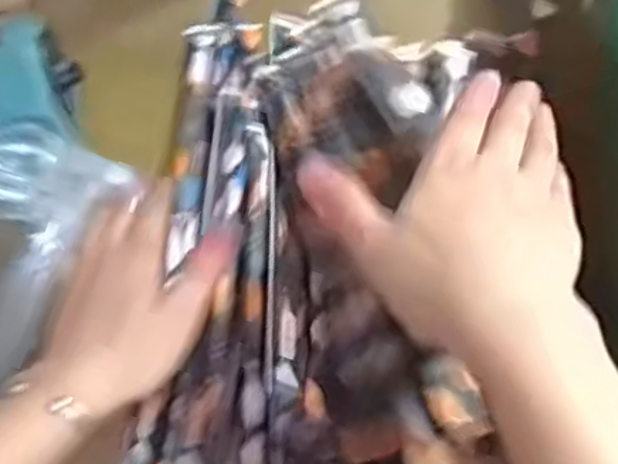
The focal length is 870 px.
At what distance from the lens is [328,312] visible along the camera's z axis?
475mm

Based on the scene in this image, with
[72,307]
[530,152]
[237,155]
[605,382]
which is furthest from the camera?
[237,155]

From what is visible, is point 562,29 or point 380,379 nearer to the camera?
point 380,379

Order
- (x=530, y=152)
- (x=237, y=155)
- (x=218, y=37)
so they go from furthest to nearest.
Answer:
1. (x=218, y=37)
2. (x=237, y=155)
3. (x=530, y=152)

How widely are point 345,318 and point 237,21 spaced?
0.228 m

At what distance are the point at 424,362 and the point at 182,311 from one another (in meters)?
0.126

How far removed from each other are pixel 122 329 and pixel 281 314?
0.090 m

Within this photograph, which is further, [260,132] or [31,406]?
[260,132]

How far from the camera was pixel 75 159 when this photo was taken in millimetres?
496

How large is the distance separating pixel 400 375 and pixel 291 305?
80mm

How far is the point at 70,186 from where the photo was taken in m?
0.495

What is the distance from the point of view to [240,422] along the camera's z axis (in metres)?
0.471

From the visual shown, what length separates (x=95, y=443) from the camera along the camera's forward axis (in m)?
0.482

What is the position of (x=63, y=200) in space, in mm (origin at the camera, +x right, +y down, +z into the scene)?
(-140, -18, 493)

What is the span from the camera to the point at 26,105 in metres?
0.490

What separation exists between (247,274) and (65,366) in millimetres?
117

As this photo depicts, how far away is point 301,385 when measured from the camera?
1.542 ft

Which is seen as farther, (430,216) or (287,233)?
(287,233)

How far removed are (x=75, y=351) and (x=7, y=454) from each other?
63 millimetres

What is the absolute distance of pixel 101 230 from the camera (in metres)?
0.498

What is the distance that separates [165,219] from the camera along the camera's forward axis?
502mm

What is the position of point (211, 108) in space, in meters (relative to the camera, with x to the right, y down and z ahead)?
(-0.060, -0.077, 0.542)

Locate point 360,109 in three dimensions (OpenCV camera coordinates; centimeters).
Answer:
(2.8, -6.7, 48.5)
